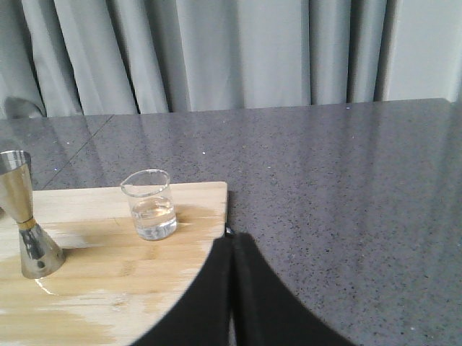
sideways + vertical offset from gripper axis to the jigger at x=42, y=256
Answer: left 179mm and down 128mm
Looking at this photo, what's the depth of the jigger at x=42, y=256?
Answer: 337mm
